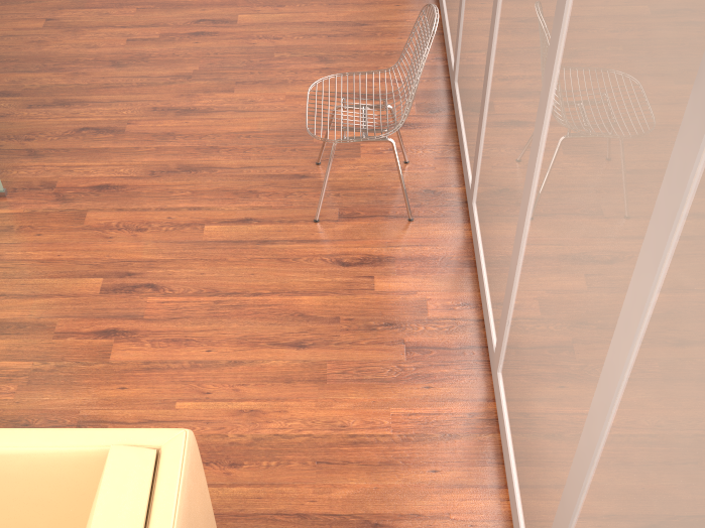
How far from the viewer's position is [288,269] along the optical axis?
4.00m

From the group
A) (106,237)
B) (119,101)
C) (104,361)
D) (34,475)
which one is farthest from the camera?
(119,101)

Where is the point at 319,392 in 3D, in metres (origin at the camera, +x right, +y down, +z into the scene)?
(-0.13, 0.51, 3.47)

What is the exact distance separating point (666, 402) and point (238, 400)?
83.3 inches

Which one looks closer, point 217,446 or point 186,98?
point 217,446

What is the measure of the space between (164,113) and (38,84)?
83cm

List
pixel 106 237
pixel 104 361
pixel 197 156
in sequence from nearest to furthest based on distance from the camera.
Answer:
pixel 104 361
pixel 106 237
pixel 197 156

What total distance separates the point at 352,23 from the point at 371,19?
0.13 meters

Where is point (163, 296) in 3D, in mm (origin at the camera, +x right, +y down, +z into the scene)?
(-826, 143, 3875)

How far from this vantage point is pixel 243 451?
3.26 m

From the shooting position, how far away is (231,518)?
9.97 ft

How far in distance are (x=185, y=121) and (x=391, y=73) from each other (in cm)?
121

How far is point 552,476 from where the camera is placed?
2471 millimetres

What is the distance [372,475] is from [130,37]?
11.4 feet

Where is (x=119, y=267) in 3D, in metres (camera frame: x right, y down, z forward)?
(-1.06, 0.02, 4.02)

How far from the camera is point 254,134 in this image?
4.78 metres

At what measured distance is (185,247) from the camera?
4118 mm

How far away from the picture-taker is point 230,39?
551cm

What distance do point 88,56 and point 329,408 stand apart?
3.04 meters

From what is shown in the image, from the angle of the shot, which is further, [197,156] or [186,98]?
[186,98]

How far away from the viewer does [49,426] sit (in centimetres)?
334

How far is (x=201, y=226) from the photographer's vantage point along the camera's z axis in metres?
4.23

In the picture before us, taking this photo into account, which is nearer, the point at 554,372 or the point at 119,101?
the point at 554,372
